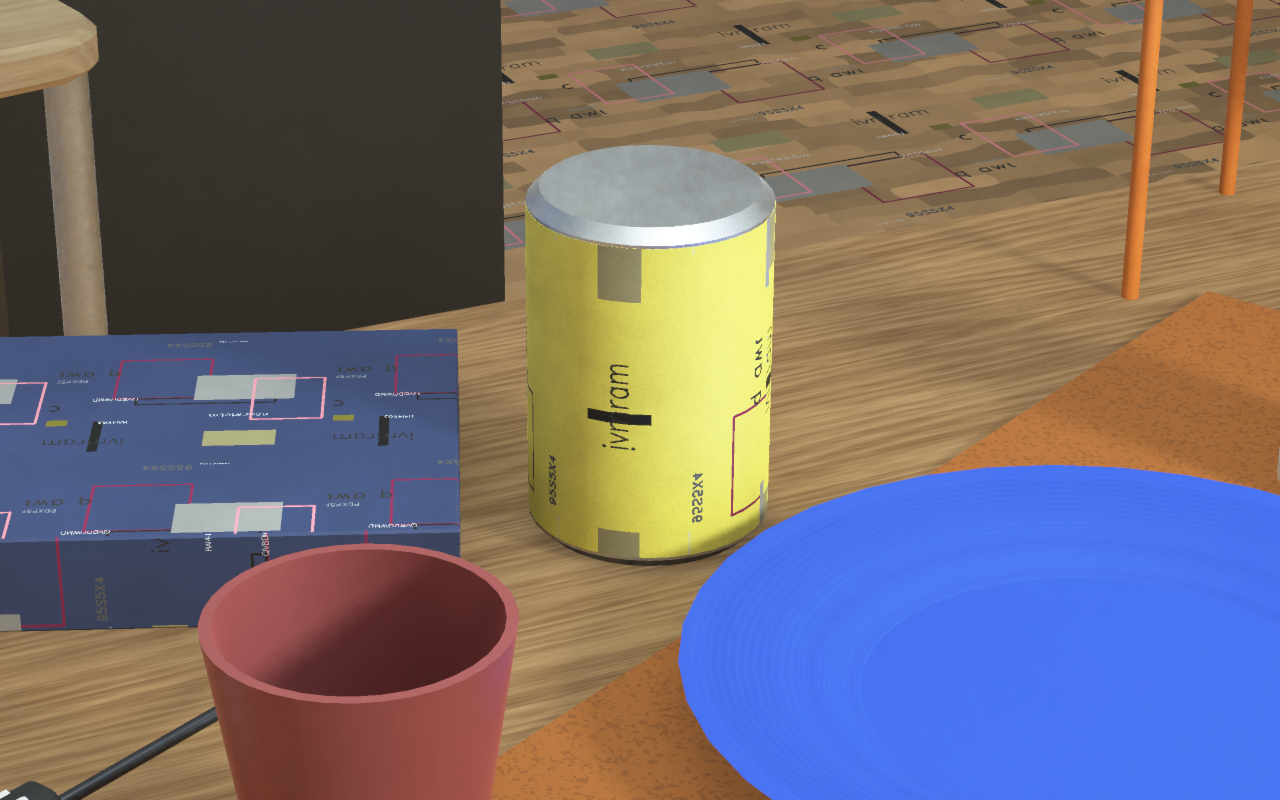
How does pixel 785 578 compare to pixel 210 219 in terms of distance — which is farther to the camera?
pixel 210 219

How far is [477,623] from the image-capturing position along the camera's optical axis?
74.3cm

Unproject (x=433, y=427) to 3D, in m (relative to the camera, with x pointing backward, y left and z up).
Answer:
(-0.926, 0.063, -0.008)

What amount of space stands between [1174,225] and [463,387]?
0.991ft

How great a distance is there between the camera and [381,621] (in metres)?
0.758

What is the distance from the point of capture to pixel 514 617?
722mm

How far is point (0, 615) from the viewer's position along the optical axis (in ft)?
2.855

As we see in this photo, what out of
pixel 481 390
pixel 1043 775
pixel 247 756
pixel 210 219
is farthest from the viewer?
pixel 210 219

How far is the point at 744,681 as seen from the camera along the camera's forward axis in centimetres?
82.1

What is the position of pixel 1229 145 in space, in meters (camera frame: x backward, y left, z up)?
(-1.176, -0.229, 0.099)

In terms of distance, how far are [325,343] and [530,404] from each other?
0.323 ft

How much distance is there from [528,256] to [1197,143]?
2.179 m

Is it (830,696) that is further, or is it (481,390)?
(481,390)

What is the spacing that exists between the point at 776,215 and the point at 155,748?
2043 millimetres

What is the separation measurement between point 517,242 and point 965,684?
6.338 feet

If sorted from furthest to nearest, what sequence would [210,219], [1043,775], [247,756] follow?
[210,219] > [1043,775] > [247,756]

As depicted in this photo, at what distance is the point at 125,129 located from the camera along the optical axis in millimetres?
2307

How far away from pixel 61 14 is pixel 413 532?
3.590ft

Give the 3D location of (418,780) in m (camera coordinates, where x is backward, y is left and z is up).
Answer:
(-0.704, 0.052, -0.089)

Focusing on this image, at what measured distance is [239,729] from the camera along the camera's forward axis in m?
0.706

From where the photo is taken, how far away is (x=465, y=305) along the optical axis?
2500 mm

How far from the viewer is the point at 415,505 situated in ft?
2.887
